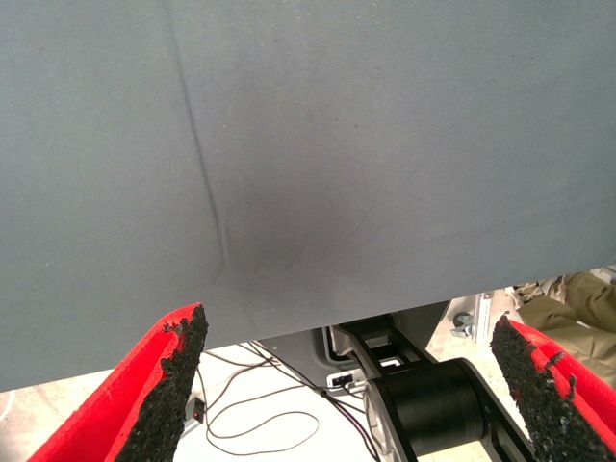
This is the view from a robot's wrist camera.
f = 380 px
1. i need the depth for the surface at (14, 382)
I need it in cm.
Maybe 28.3 centimeters.
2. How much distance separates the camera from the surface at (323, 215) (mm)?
278 millimeters.
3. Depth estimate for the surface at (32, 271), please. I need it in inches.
It's 10.0 inches away.
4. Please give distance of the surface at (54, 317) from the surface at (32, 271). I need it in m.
roughly 0.037 meters
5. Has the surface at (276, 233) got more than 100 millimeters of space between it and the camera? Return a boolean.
true
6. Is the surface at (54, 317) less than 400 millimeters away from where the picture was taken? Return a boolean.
true
